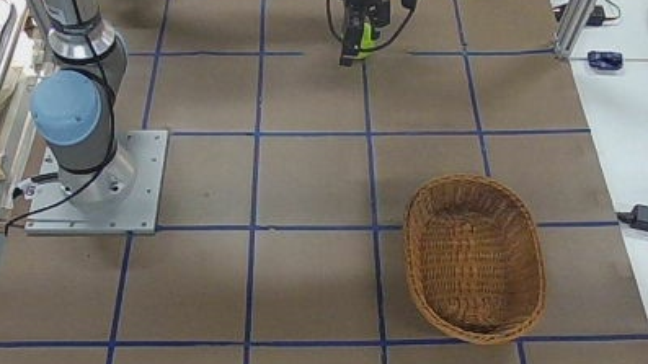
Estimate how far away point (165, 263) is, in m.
1.149
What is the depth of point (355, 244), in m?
1.162
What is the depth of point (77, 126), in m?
1.025
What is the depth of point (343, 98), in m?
1.352
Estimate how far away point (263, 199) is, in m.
1.218
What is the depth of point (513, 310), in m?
1.065
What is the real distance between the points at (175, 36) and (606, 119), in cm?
104.4
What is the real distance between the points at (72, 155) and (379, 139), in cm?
61.7
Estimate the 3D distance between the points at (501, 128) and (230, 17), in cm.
71.4
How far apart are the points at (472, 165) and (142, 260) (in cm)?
69.6
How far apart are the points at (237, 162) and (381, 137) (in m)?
0.312
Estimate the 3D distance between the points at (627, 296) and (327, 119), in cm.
69.4
